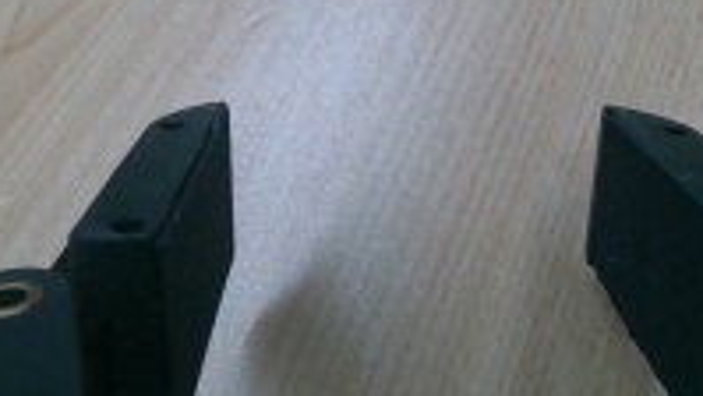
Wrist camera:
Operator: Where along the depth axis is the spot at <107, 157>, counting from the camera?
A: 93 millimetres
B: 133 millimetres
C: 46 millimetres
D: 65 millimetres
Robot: B
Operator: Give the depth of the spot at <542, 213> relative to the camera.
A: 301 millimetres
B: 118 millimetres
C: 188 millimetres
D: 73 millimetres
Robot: B
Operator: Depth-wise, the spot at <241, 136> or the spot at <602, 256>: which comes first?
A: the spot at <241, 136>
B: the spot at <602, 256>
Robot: B
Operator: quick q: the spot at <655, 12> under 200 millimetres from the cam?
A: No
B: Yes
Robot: B
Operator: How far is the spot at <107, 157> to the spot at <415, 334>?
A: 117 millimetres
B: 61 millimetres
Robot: B
